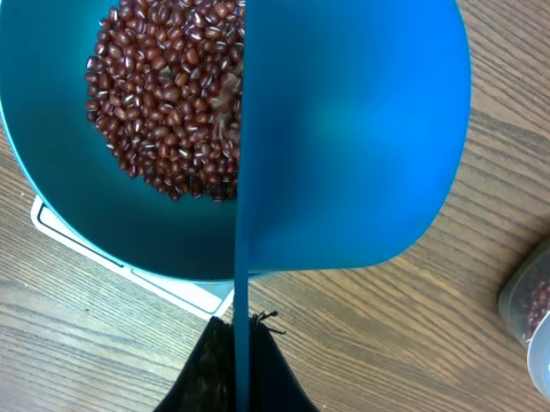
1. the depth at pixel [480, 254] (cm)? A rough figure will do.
28 centimetres
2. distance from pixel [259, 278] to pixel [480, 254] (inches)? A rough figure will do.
6 inches
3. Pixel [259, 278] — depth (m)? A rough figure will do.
0.28 metres
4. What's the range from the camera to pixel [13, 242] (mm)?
262 millimetres
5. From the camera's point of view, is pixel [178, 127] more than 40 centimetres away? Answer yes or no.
no
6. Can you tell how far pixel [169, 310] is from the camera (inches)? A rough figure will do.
11 inches
